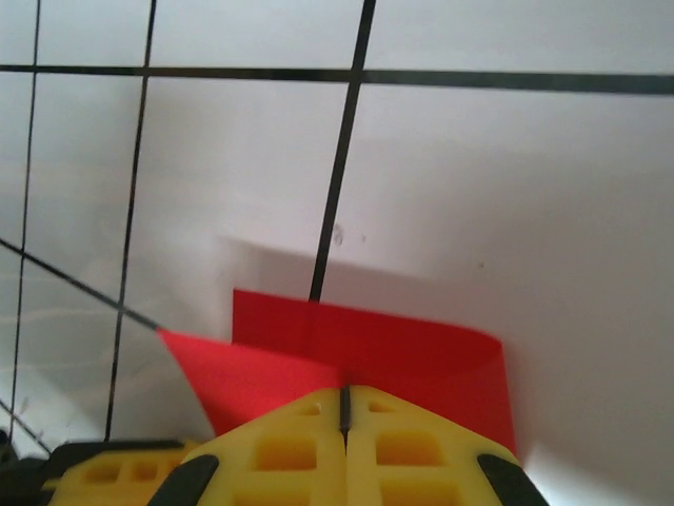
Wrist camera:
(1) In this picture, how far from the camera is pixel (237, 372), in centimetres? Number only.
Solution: 14.5
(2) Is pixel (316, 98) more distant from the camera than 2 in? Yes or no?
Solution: yes
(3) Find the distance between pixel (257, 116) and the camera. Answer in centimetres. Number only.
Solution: 13.5
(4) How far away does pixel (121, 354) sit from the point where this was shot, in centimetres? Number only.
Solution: 18.4
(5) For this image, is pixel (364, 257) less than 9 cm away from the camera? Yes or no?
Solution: no
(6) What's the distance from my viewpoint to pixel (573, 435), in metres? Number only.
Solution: 0.090
